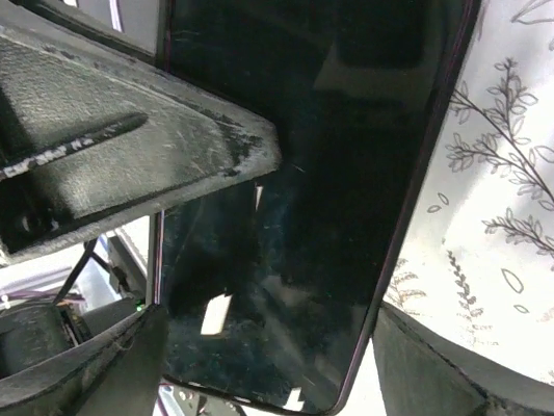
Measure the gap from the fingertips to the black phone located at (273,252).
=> The Euclidean distance from the gripper fingertips to the black phone located at (273,252) is 26 millimetres.
